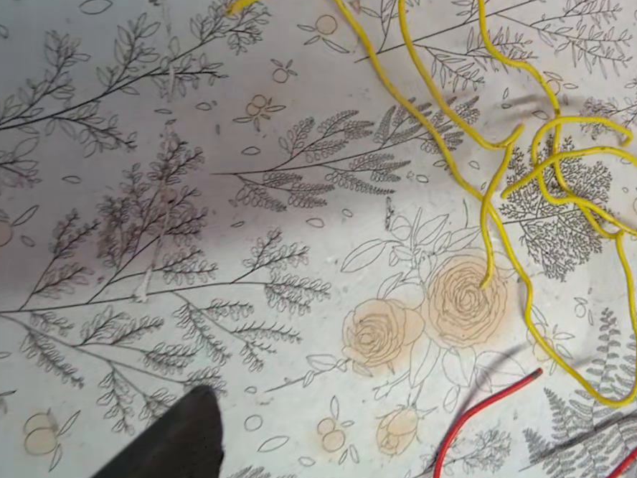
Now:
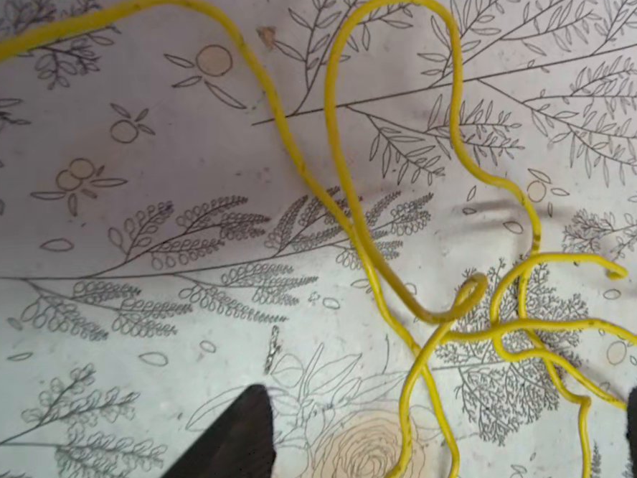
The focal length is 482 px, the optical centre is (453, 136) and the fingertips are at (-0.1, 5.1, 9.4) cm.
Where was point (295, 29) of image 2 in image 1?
out of view
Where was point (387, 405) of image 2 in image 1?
[472, 251]
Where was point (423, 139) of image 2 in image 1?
[465, 59]
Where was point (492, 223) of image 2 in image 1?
[524, 113]
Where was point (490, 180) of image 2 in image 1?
[518, 81]
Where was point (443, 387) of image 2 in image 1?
[511, 235]
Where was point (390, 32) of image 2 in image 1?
out of view
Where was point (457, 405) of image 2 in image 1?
[523, 250]
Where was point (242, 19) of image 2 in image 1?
out of view
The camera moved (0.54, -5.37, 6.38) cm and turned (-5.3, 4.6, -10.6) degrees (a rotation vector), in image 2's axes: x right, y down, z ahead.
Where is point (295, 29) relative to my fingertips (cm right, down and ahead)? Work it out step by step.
Same point in image 1: out of view, so can't triangulate
Depth by eye ≈ 13.6 cm
Right of the camera ≈ -4.4 cm
Down from the camera ≈ -2.8 cm
From the fingertips = (right, down, depth) - fingertips = (-4.4, -2.8, 13.6) - (-0.1, 5.1, 9.4) = (-4.3, -7.9, 4.2) cm
Would closing now pinch that exact spot? no
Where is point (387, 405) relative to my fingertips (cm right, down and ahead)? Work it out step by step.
Same point in image 1: (472, 251)
Lens distortion: small
With the camera's turn undone = (472, 251) rotated by (5.3, -4.6, 10.6) degrees = (416, 203)
Parallax in y = 203 - 405 = -202 px
Pixels from centre = 203 - 136 = 67 px
Depth = (focal length * move down - pixels from centre * move ahead) / parallax = (482 * (-5.37) - 67 * 6.38) / (-202) = (-2588.34 - 427.46) / (-202) = -3015.8 / (-202) = 14.9 cm
Right of the camera ≈ -2.0 cm
Down from the camera ≈ 7.7 cm
From the fingertips = (right, down, depth) - fingertips = (-2.0, 7.7, 14.9) - (-0.1, 5.1, 9.4) = (-1.9, 2.6, 5.5) cm
Would closing now pinch that exact spot? no
